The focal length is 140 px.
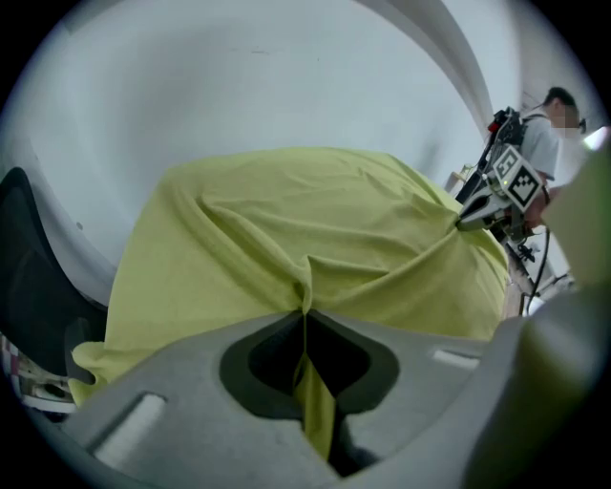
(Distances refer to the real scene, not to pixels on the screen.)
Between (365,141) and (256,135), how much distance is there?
0.46 meters

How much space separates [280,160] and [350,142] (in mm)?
404

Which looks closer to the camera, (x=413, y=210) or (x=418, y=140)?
(x=413, y=210)

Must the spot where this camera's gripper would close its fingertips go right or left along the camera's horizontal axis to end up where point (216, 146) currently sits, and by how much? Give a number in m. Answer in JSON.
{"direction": "left", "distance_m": 0.277}

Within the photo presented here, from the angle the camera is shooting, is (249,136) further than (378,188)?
Yes

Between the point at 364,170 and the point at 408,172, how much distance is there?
215mm

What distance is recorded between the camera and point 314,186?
253mm

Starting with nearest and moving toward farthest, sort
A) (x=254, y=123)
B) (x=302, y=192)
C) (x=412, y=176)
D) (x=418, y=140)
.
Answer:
(x=302, y=192) < (x=254, y=123) < (x=412, y=176) < (x=418, y=140)

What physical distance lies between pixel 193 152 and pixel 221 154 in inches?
3.54

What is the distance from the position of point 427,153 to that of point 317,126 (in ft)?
2.85

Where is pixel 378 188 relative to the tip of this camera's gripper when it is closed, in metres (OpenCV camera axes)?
(0.159, -0.174, 0.184)

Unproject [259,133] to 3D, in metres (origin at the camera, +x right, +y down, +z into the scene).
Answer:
(-0.141, -0.340, 0.377)

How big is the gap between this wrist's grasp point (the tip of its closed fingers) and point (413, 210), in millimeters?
305

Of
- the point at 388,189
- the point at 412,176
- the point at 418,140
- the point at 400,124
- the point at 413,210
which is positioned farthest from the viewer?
the point at 418,140

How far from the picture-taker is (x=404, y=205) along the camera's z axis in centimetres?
26.8

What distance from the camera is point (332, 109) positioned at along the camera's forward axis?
0.39 meters

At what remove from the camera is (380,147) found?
0.58 metres

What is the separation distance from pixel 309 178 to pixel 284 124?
0.28 metres

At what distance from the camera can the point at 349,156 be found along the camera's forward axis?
38.9 centimetres

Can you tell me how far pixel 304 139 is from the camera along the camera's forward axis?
448mm

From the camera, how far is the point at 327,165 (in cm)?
32.1

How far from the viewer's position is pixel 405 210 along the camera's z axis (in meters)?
0.26

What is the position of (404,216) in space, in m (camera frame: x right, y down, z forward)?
(0.194, -0.050, 0.245)

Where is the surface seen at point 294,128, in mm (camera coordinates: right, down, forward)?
(-33, -376, 404)

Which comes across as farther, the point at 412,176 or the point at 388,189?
the point at 412,176

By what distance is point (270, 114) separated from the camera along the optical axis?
34.4 cm
